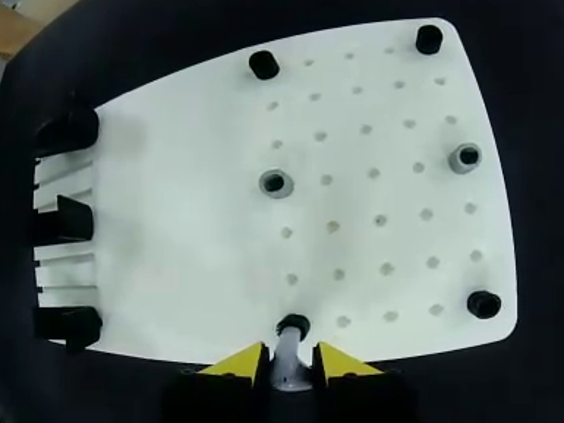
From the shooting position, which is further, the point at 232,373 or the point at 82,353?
the point at 82,353

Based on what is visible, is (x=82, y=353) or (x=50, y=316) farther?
(x=82, y=353)

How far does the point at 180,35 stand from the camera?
17.1cm

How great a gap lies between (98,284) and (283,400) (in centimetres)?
12.4

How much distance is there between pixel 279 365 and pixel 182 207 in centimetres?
9.0

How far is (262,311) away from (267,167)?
6.4cm

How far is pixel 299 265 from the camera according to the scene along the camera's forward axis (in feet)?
0.424

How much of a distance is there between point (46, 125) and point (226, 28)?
12.9cm

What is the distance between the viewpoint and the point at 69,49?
21.3cm

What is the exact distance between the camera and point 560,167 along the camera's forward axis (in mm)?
106

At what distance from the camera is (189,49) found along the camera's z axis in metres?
0.167

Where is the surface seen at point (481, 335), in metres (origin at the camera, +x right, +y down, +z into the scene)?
(0.085, 0.053, 0.105)

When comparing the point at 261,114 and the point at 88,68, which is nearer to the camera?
the point at 261,114

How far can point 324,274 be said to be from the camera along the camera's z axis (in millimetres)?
126

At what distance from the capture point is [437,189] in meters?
0.117

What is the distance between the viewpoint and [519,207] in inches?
4.37

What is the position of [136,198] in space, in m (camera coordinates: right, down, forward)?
(-0.079, -0.008, 0.155)
